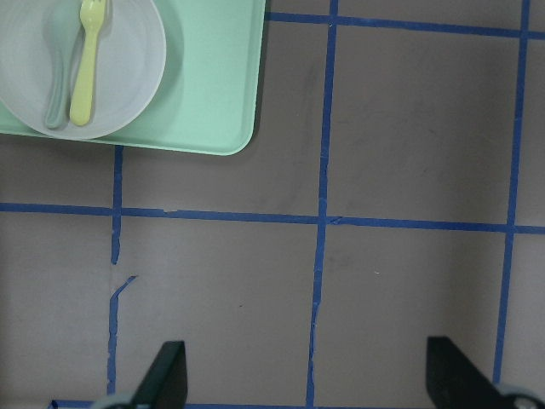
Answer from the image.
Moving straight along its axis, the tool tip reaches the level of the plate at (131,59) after 12.5in.
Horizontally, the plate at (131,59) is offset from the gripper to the left.
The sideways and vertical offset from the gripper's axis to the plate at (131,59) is 7.1in left and 7.7in up.
